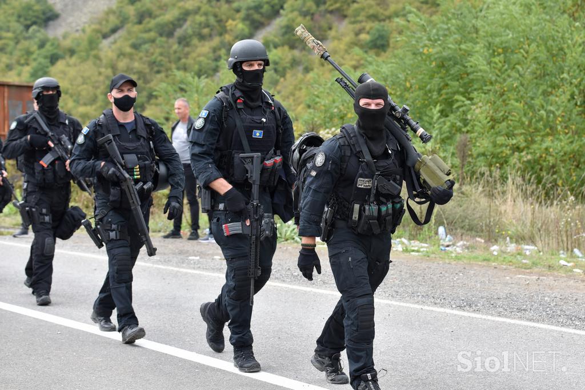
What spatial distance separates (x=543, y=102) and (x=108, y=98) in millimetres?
14241

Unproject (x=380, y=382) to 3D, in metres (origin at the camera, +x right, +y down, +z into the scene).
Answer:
(0.57, 1.21, 10.19)

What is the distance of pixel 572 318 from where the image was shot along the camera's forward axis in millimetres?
13406

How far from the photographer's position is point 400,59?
3469 centimetres

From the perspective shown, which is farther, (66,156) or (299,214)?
(66,156)

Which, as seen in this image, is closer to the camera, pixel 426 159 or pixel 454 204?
pixel 426 159

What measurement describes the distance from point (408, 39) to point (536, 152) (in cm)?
926

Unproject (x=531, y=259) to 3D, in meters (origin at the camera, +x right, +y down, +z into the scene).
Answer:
(2.91, 0.79, 19.23)

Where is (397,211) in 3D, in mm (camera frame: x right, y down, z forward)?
(657, 106, 9883)

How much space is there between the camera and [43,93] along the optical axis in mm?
15555

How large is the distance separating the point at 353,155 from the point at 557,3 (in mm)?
20397

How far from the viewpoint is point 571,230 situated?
68.8 feet

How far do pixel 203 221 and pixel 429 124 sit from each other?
7220 millimetres

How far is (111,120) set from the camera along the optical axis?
41.7 ft

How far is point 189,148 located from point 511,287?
6.04 meters

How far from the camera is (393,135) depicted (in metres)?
10.2

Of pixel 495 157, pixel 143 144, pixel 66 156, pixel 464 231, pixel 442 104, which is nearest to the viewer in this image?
pixel 143 144

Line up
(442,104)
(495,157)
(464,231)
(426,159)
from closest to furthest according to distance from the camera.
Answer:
(426,159)
(464,231)
(495,157)
(442,104)

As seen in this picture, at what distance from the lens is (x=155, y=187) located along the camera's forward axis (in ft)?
43.2

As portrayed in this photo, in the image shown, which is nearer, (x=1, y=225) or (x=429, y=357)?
(x=429, y=357)

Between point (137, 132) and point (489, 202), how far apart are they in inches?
450

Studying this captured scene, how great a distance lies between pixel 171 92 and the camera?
43375 millimetres

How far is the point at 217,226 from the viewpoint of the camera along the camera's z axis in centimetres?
1102
